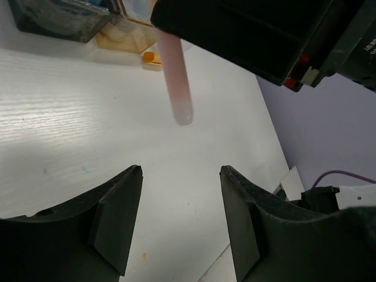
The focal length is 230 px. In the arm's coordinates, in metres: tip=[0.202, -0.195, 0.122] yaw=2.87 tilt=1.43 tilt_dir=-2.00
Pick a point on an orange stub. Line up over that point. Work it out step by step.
Orange stub: at (149, 57)
Spot straight below the gripper: (89, 200)
Offset right in the image ~ 0.040 m
Offset up in the image ~ 0.213 m
Image right, in the arm's axes = (cos(yaw), sin(yaw)) = (cos(2.87), sin(2.87)) = (-0.963, 0.268)
Image up, in the arm's axes = (-sin(yaw), cos(yaw)) = (-0.268, -0.963)
Move = offset right * image right + offset up * image up = 0.040 * (-0.963, 0.268) + 0.213 * (-0.268, -0.963) = (-0.096, -0.194) m
Goal = tip + move = (0.202, -0.195) + (-0.096, -0.194) = (0.106, -0.389) m
Distance to move = sqrt((-0.096)**2 + (-0.194)**2) = 0.216 m
Lined up before moving (within 0.02 m)? 0.216 >= 0.02, so no
